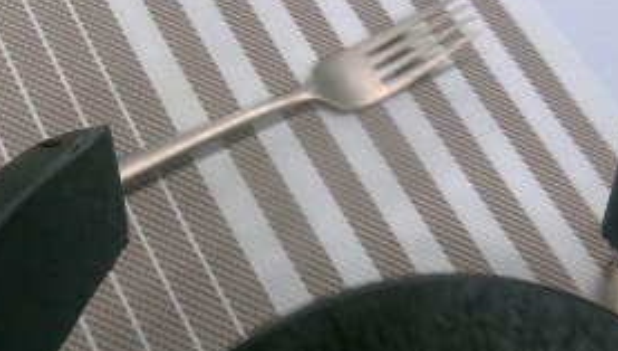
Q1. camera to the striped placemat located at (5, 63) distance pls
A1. 6.6 inches.

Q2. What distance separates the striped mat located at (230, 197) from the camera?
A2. 6.2 inches.

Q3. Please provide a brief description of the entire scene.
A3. A silver metal fork lies diagonally on a brown-and-white striped placemat, with its tines toward the upper right. Dark gripper parts are visible at the left and right edges, and the left one covers the end of the fork's handle. A dark object with a rounded edge occupies the bottom of the view.

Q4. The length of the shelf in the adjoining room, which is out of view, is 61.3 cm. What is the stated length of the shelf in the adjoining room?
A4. 61.3 cm

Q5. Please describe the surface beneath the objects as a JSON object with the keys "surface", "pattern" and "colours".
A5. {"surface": "woven placemat", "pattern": "stripes", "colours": ["brown", "white"]}

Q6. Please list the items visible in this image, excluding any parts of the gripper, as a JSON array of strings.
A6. ["silver metal fork", "brown-and-white striped placemat", "dark object with a rounded edge"]

